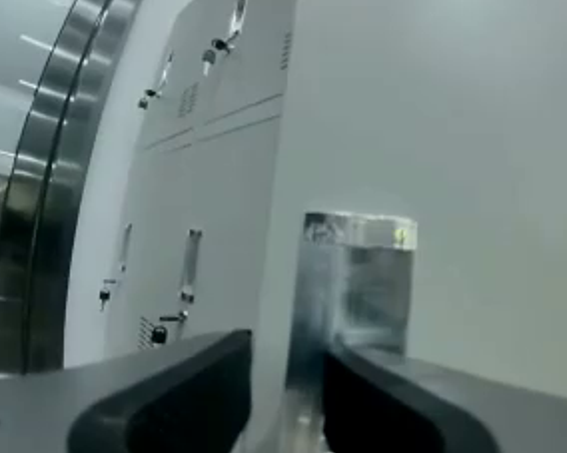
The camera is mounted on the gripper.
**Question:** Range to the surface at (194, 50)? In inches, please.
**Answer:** I'd say 22.5in.

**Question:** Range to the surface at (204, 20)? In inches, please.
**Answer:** I'd say 22.5in.

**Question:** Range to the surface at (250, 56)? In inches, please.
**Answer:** I'd say 16.5in.

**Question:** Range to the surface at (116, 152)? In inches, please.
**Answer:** I'd say 26.7in.

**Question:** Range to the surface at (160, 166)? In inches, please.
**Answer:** I'd say 22.4in.

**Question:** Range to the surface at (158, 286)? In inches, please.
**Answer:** I'd say 19.5in.

